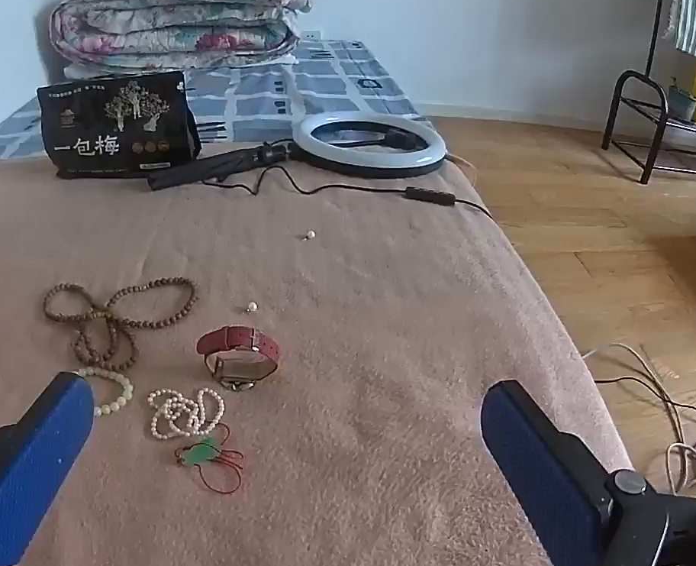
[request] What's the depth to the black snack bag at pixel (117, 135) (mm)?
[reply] 587
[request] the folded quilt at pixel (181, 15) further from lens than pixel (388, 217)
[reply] yes
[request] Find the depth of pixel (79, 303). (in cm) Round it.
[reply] 42
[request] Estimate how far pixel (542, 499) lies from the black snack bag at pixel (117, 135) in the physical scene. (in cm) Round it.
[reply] 67
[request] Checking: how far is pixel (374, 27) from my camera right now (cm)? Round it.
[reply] 160
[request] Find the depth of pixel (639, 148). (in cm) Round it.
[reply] 179
